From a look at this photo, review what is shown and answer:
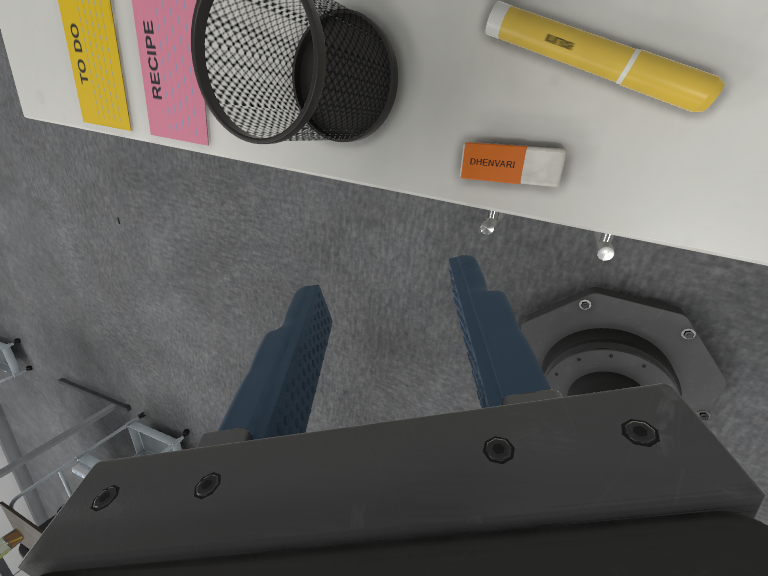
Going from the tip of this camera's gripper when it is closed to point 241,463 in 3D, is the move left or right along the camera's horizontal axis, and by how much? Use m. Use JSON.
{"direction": "left", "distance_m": 0.027}

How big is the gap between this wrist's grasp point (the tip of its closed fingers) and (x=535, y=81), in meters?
0.17

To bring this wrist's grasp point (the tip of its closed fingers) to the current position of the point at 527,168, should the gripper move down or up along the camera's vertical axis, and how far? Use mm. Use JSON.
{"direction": "up", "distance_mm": 75}

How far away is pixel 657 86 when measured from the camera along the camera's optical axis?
0.620ft

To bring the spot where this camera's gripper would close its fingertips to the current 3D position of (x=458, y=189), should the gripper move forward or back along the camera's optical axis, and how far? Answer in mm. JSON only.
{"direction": "forward", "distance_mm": 109}

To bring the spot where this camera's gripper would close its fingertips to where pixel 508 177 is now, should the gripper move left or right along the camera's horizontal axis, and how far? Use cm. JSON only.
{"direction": "right", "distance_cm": 7.8}

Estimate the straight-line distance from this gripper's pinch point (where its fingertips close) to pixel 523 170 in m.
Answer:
0.14

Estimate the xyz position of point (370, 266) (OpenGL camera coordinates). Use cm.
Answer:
(-4.3, 6.8, -117.7)

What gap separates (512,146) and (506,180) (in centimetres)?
2.0

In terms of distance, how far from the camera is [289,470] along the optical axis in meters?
0.06

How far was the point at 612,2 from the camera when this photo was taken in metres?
0.20

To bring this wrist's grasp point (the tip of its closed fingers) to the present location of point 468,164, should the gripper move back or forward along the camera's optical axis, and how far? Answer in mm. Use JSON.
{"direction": "forward", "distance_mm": 89}

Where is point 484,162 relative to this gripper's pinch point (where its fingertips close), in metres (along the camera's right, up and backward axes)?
(0.063, 0.082, -0.084)

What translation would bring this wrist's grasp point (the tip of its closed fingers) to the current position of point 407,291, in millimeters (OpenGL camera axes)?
(71, -9, -998)

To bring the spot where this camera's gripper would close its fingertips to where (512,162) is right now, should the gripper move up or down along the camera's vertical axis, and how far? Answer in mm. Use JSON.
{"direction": "up", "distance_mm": 80}

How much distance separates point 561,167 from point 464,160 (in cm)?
5.9

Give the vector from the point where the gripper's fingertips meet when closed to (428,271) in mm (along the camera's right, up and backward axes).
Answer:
(130, 50, -945)

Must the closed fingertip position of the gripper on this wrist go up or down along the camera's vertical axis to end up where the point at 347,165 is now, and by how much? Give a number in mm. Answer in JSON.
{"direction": "up", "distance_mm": 98}

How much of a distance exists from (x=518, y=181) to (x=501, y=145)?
0.03 meters

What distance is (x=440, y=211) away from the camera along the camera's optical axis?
1.02 meters
